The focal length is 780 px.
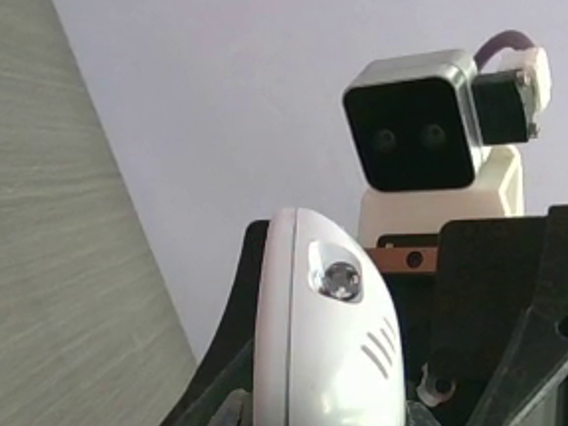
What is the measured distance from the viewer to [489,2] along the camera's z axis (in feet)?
2.48

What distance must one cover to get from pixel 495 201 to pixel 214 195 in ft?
1.80

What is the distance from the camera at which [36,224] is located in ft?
1.80

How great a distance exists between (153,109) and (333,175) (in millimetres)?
186

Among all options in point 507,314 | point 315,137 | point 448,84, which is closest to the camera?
point 507,314

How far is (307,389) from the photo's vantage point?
0.09m

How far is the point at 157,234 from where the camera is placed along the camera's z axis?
0.79 meters

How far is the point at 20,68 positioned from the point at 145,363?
248 millimetres

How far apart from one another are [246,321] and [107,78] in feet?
1.93

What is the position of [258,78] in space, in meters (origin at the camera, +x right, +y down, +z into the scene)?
(-0.023, -0.127, 0.777)

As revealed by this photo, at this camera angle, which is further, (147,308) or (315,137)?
(315,137)

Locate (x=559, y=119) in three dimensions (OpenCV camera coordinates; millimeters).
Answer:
(268, -90, 755)

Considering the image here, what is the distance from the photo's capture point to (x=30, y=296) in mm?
498

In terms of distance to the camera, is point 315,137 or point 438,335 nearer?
point 438,335

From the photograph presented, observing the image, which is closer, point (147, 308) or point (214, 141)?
point (147, 308)

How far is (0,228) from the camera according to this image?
496 millimetres

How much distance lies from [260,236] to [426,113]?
0.228 feet

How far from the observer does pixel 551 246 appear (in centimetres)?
20.9

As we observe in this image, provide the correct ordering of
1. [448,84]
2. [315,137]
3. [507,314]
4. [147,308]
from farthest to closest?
[315,137] > [147,308] > [448,84] > [507,314]

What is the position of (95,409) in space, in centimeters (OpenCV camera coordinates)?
(-12.6, 13.2, 52.0)

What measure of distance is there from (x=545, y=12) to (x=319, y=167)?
0.852ft

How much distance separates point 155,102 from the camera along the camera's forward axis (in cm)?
78.7

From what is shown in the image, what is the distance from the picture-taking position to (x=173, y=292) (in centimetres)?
79.6
